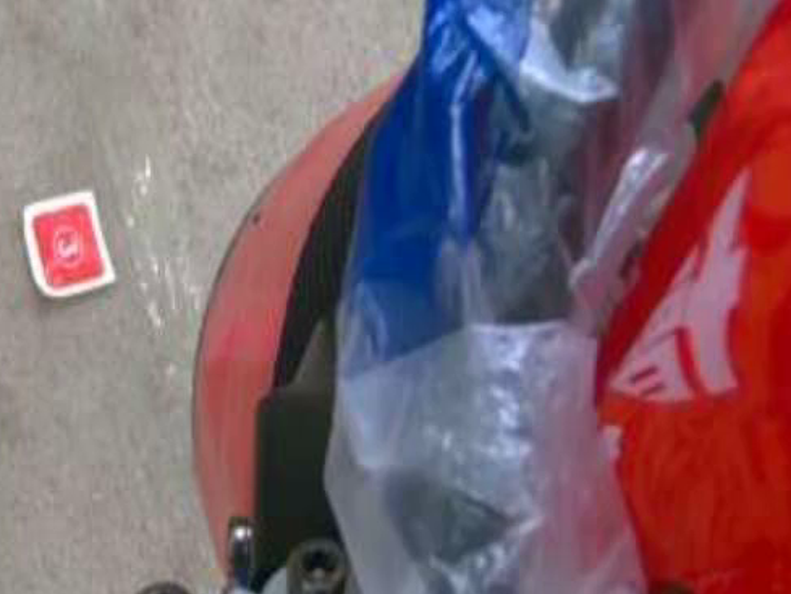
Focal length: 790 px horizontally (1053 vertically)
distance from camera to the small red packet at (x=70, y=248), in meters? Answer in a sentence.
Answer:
Looking through the camera, the small red packet at (x=70, y=248) is about 0.502 meters away.
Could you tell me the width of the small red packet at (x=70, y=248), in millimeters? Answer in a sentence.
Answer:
The span of the small red packet at (x=70, y=248) from edge to edge is 50 millimeters.
